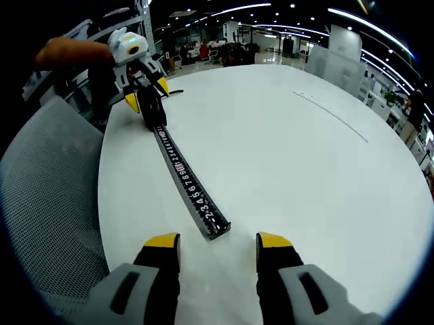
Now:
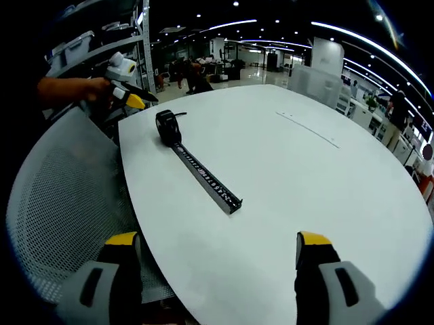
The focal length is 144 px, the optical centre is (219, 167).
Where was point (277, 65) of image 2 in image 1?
[292, 51]
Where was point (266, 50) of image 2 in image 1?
[282, 35]
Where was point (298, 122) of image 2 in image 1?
[320, 106]
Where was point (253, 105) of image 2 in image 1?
[265, 83]
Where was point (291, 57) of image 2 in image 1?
[308, 44]
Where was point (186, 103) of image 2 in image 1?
[187, 81]
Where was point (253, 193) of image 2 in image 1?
[254, 204]
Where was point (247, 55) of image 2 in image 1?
[262, 39]
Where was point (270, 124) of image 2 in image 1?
[285, 105]
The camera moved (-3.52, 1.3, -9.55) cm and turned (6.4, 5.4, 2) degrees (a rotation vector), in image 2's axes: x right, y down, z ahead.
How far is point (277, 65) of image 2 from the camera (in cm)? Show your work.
Same point in image 1: (292, 51)
Lens distortion: too large to triangulate
Depth by eye ≈ 454.1 cm
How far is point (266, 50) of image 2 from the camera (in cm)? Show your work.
Same point in image 1: (282, 35)
Lens distortion: too large to triangulate
Depth by eye ≈ 428.5 cm
